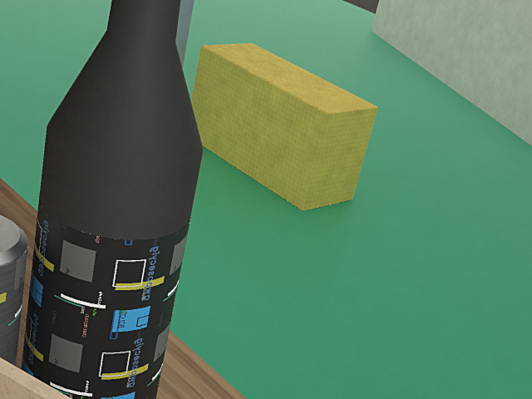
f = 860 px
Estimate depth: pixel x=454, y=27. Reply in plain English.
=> About 4.54 m.
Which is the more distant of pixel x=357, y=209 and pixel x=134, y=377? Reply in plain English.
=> Pixel x=357, y=209 sits farther back.
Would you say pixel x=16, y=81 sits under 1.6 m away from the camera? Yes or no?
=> no
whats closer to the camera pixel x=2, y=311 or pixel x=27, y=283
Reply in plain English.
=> Going with pixel x=2, y=311.
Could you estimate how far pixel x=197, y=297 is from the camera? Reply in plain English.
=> That's 2.22 m.
